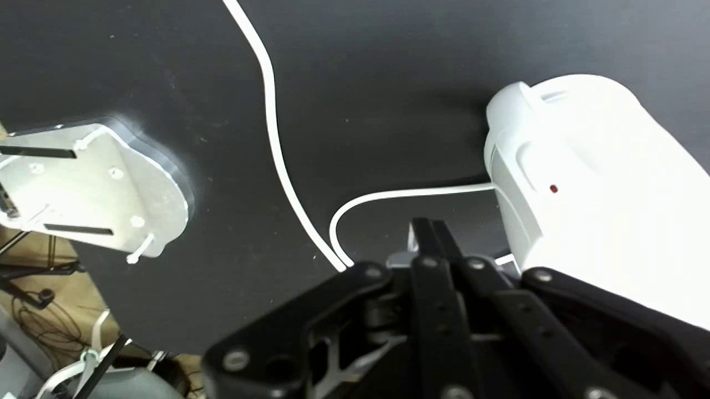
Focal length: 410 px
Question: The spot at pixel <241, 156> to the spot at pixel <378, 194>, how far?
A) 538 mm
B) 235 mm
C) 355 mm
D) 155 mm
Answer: D)

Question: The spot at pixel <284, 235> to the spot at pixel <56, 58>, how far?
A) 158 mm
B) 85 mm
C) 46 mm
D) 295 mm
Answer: D)

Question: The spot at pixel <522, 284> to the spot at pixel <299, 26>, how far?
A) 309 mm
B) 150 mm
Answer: A)

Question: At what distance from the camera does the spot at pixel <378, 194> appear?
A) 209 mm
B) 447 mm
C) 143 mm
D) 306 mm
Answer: B)

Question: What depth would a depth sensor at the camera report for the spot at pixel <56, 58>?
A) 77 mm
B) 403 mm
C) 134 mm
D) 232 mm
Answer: B)

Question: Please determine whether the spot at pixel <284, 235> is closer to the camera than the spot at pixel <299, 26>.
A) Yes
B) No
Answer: B)

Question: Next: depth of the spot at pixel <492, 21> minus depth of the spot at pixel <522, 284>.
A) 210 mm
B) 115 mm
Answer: A)

